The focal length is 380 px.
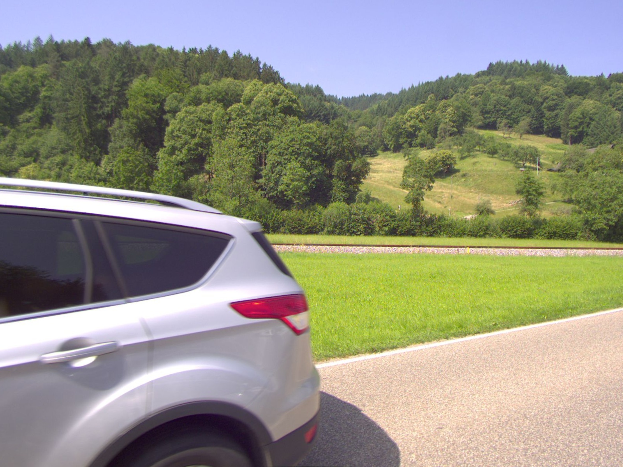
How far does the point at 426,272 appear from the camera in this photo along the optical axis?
1787cm

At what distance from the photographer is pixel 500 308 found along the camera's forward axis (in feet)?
28.7

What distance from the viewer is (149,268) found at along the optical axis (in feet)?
5.34

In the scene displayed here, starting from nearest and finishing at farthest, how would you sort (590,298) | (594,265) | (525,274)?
1. (590,298)
2. (525,274)
3. (594,265)

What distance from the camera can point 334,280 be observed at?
2.07 metres

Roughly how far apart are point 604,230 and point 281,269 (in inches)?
3251

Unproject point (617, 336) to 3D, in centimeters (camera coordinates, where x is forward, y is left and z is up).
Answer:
(606, -482, -156)

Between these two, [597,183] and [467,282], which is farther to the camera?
[597,183]

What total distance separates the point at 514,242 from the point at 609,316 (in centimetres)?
4246

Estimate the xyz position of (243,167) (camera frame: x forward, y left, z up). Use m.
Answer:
(66.38, 11.74, 11.05)

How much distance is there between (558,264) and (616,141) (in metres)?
65.3

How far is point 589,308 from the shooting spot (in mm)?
8593

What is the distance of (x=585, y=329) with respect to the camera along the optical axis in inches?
260

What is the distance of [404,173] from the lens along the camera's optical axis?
71.1 meters

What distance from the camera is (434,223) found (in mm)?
71724

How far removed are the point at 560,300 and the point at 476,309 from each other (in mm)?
2742

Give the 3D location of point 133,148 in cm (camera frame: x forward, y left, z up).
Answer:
(6458, 3000, 1386)

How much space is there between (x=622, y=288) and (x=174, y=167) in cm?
6633

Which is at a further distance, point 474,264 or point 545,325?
point 474,264

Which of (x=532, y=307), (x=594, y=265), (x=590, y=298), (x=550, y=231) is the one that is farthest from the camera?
(x=550, y=231)

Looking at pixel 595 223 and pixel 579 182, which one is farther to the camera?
pixel 579 182

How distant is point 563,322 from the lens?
23.5ft

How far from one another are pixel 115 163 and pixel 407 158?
51447 millimetres
